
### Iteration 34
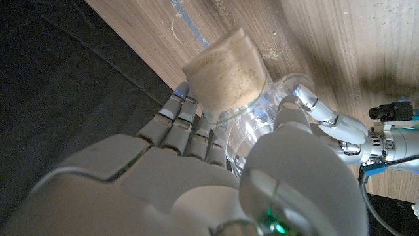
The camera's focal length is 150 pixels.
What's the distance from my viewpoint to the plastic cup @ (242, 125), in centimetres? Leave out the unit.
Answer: 10.8
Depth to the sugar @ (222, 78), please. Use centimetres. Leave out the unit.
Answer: 9.9
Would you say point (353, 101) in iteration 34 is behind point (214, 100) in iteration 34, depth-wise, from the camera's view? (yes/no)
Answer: Yes.

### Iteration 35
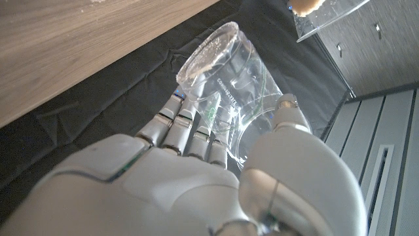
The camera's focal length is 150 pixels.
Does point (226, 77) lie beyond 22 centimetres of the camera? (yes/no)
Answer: No.
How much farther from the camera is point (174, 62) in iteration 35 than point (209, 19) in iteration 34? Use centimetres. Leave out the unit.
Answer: 22.4
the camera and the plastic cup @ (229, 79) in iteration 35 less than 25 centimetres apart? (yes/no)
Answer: Yes.
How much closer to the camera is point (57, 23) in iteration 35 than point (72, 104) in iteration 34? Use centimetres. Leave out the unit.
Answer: 12.4
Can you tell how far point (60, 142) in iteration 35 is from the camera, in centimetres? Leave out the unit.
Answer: 39.3
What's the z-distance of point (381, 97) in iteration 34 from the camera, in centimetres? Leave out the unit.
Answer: 26.9
